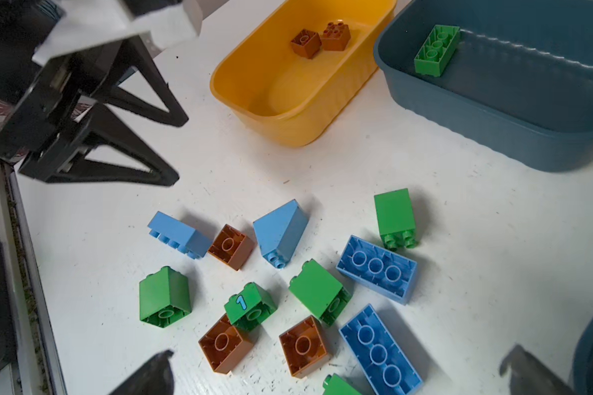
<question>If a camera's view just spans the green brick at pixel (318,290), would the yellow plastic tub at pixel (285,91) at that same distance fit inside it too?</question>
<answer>no</answer>
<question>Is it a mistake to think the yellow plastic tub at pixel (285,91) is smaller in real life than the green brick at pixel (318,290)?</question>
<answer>yes</answer>
